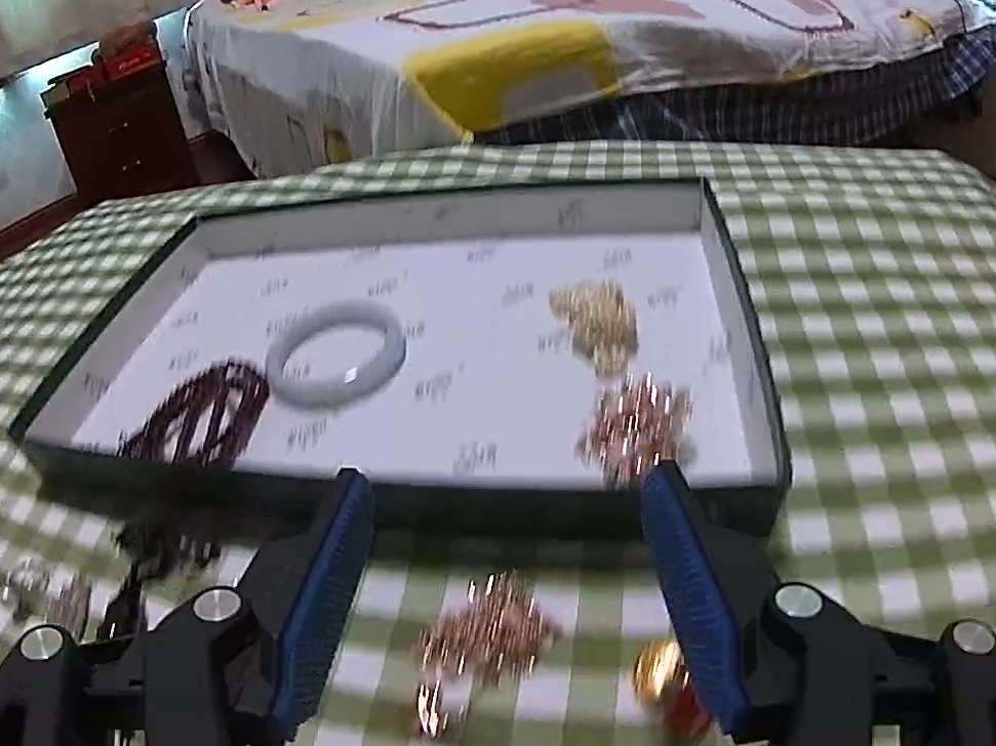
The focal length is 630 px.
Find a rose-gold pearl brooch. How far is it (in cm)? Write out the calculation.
Pixel: (636, 429)
Opposite edges: (581, 457), (689, 400)
Size in the image = sqrt((689 - 581)^2 + (457 - 400)^2) = 122 px
Actual size: about 4.6 cm
Distance from the camera = focal length * actual size / size in the image = 630 * 4.6 / 122 = 23.8 cm
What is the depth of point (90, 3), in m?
1.73
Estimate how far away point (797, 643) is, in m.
0.07
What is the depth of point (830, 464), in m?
0.21
